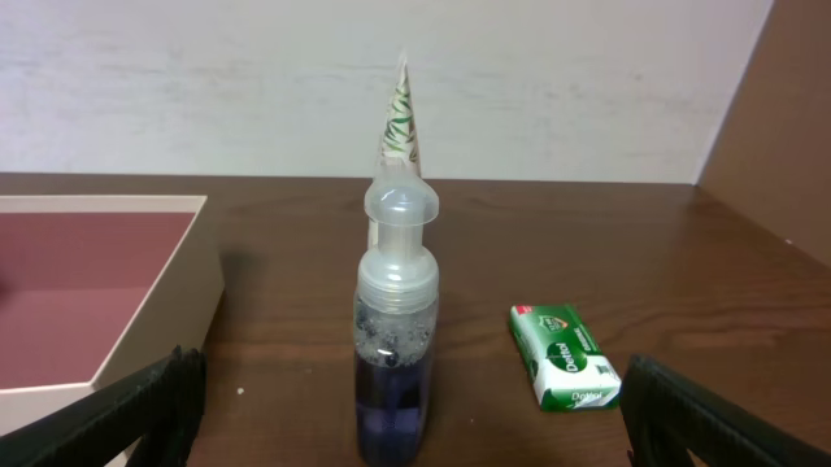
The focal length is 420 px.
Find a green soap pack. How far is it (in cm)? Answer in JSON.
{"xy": [575, 380], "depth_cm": 28.0}
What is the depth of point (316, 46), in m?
0.515
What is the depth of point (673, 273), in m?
0.451
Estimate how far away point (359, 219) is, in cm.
50.7
